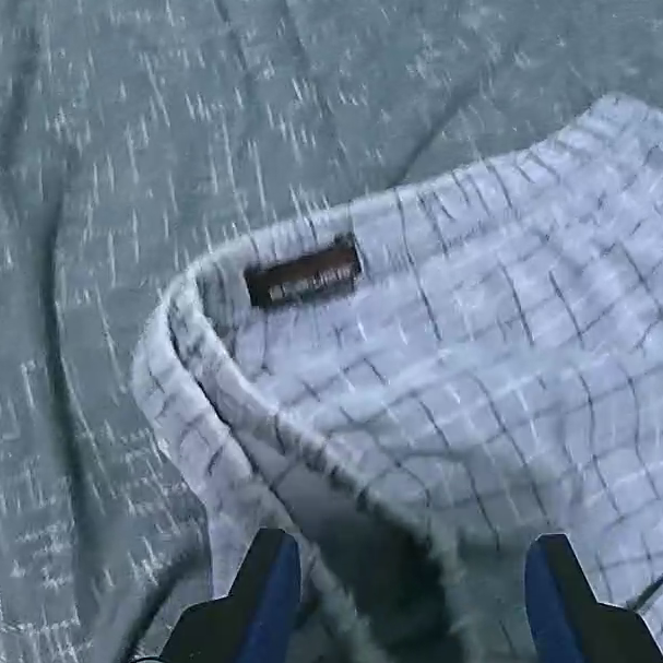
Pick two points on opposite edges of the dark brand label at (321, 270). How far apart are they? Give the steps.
True span ~ 3.2 cm
Edges: (249, 295), (361, 258)
Span in pixels = sqrt((361 - 249)**2 + (295 - 258)**2) = 118 px
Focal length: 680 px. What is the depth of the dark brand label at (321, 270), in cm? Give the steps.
Distance from the camera = focal length * true span / span in pixels = 680 * 3.2 / 118 = 18.4 cm
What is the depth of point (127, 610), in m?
0.151
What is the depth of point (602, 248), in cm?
21.4
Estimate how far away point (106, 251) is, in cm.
18.5
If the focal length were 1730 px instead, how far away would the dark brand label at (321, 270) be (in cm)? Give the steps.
Distance from the camera = focal length * true span / span in pixels = 1730 * 3.2 / 118 = 46.9 cm
